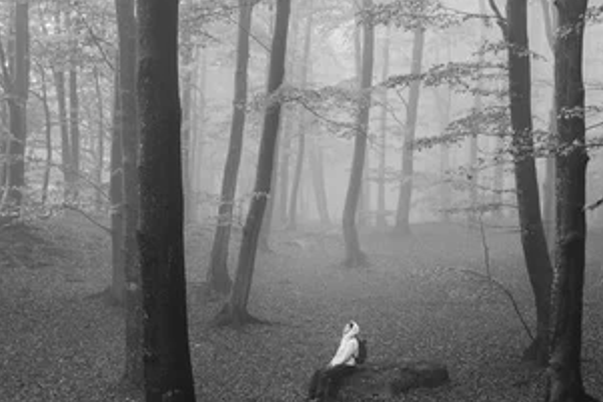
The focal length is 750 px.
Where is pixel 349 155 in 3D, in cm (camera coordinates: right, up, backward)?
(313, 302, -4943)

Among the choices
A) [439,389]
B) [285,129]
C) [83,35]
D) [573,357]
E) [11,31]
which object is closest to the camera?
[573,357]

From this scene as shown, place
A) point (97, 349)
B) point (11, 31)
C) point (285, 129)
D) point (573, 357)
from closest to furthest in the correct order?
1. point (573, 357)
2. point (97, 349)
3. point (11, 31)
4. point (285, 129)

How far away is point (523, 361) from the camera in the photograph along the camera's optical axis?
12.0m

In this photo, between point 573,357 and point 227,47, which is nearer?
point 573,357

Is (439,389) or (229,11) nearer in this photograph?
(439,389)

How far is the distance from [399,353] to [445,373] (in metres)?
2.77

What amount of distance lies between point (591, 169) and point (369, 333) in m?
29.8

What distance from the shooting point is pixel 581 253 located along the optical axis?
8809mm

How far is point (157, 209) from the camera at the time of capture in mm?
6626

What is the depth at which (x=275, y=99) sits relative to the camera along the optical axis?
14.8 metres

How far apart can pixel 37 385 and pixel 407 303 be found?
9346 mm

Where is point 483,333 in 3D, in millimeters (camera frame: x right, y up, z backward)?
(3581, -2608, -14851)

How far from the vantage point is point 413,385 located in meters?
11.3

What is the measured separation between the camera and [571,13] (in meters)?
8.67

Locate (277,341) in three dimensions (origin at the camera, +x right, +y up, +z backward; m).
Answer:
(-0.50, -2.86, -15.25)

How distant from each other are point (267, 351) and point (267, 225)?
40.9 feet

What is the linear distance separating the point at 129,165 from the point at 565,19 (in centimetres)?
763

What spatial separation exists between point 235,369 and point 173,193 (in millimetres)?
7483

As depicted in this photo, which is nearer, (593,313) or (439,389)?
(439,389)

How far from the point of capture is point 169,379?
6.72 m

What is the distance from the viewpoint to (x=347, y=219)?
23812mm

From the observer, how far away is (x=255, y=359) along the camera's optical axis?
46.1 feet
